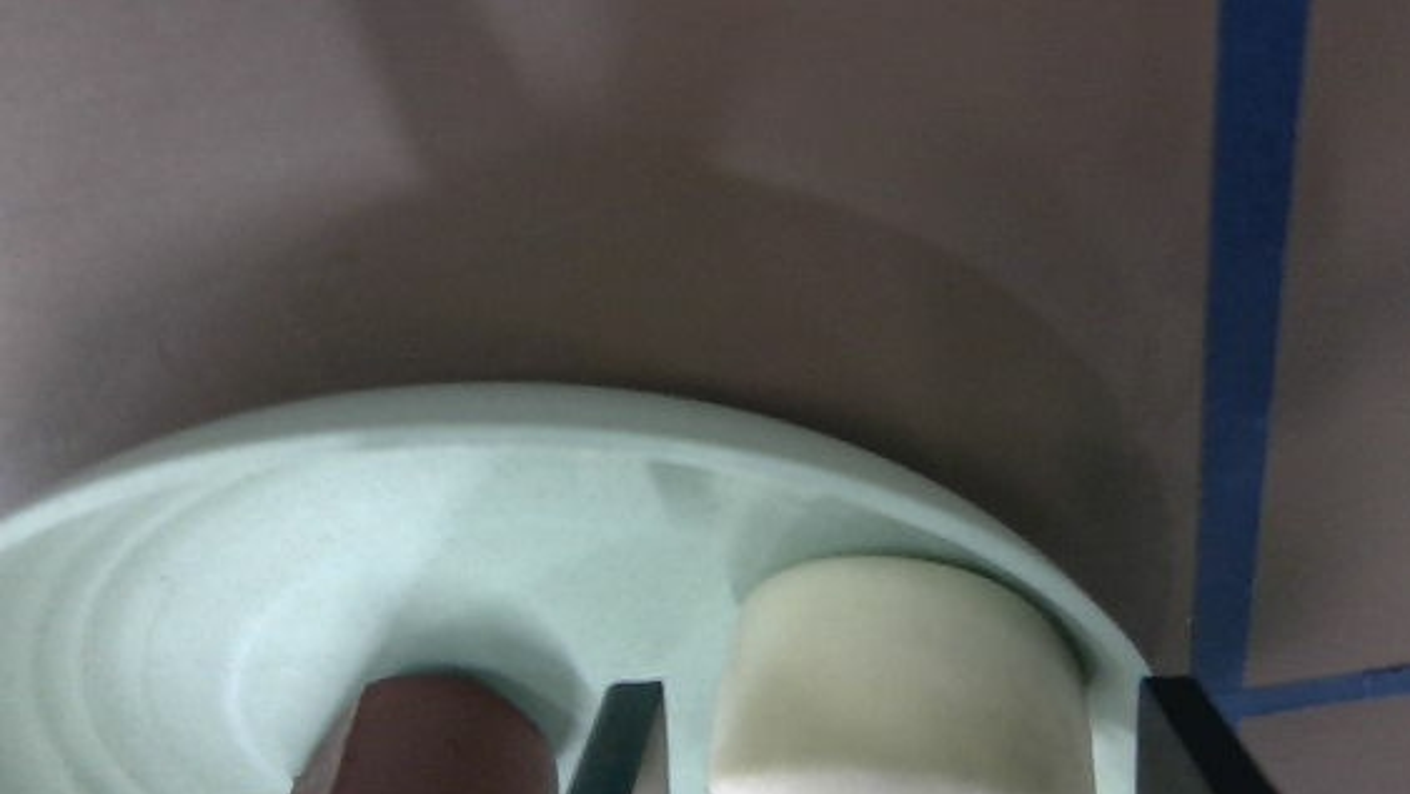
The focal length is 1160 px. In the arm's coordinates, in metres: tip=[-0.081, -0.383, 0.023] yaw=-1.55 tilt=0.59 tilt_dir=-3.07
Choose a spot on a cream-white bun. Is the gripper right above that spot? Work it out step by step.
Cream-white bun: at (902, 720)
Where the gripper would land: (897, 738)
Error right in the picture ≈ -0.001 m
Error up in the picture ≈ 0.012 m
Picture right, in the arm's axes = (cos(yaw), sin(yaw)) = (cos(-1.55), sin(-1.55)) = (0.021, -1.000)
Picture up, in the arm's axes = (-sin(yaw), cos(yaw)) = (1.000, 0.021)
Move = error right × picture right + error up × picture up = -0.001 × (0.021, -1.000) + 0.012 × (1.000, 0.021) = (0.012, 0.001) m
Target = tip + move = (-0.081, -0.383) + (0.012, 0.001) = (-0.069, -0.382) m
Distance to move = √(0.012² + 0.001²) = 0.012 m
Lined up (within 0.02 m)? 0.012 < 0.02, so yes
